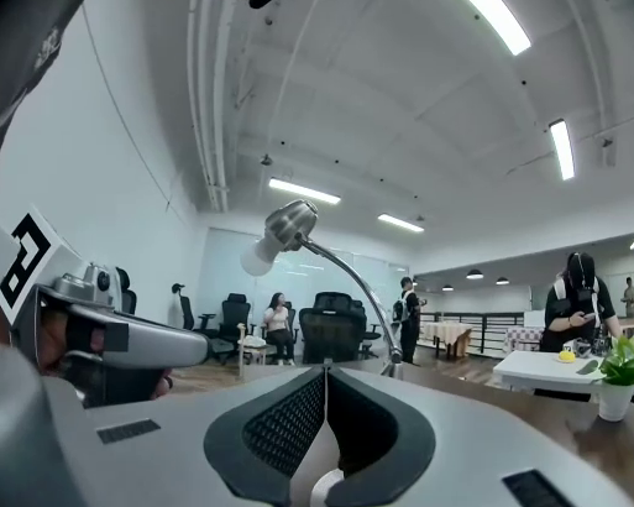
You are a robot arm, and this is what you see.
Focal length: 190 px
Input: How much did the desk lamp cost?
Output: The photo can't show what the lamp cost.
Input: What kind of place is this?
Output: A large indoor room, like an office or lab
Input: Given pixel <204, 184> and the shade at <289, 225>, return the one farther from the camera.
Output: pixel <204, 184>
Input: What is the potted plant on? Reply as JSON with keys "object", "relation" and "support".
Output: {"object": "potted plant", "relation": "on", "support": "table"}
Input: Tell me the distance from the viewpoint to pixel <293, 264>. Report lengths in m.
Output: 3.76 m
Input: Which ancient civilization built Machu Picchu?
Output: The Inca
